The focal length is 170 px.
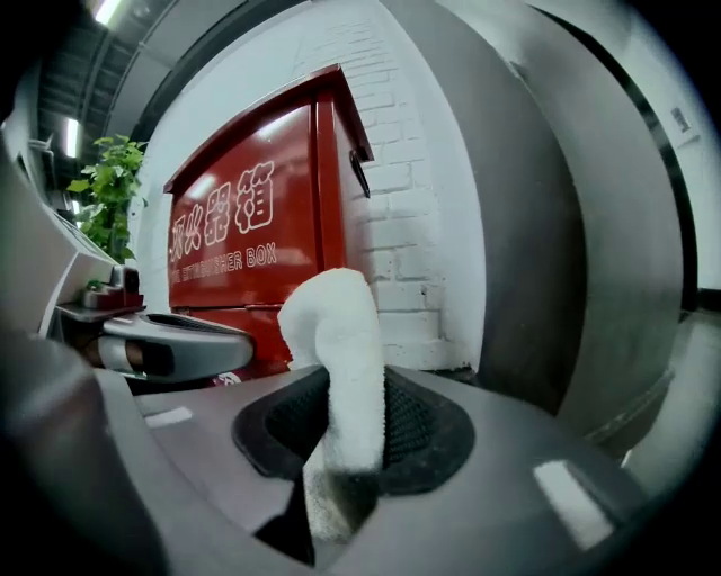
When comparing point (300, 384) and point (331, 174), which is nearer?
point (300, 384)

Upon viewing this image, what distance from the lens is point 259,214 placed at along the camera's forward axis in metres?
0.13

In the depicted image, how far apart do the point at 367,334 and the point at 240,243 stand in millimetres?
145

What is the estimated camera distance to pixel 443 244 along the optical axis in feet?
1.02

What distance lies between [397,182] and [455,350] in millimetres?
375

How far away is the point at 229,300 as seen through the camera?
149mm

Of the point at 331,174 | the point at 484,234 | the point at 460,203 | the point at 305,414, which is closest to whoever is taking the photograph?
the point at 305,414

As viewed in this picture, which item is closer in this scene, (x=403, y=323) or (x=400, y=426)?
(x=400, y=426)

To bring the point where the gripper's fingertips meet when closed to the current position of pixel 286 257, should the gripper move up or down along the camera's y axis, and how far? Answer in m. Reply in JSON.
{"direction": "up", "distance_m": 0.073}

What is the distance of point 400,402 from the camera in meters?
0.07

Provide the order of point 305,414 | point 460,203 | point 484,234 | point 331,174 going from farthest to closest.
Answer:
point 460,203, point 484,234, point 331,174, point 305,414

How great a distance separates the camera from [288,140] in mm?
125

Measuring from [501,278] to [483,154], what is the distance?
0.662ft

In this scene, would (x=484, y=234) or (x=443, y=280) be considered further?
(x=443, y=280)

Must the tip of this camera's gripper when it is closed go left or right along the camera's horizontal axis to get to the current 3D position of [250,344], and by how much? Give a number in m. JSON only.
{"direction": "left", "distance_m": 0.075}

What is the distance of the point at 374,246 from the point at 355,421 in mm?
309

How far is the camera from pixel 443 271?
0.31 metres

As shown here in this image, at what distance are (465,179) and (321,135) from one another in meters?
0.32

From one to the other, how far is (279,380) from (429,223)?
0.35 meters

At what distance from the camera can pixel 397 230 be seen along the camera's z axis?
33.4 centimetres

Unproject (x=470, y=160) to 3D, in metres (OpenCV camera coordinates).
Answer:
(0.207, -0.227, 0.243)

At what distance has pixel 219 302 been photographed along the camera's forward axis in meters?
0.15

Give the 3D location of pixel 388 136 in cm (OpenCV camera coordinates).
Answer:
(6.7, -33.8, 32.1)

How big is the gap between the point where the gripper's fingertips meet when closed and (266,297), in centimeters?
8.9

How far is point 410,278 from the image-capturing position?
1.090 feet

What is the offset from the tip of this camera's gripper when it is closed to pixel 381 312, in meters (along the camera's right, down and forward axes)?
(0.053, 0.011, 0.243)

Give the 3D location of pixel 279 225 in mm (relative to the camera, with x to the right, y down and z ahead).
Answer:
(-66, -46, 129)
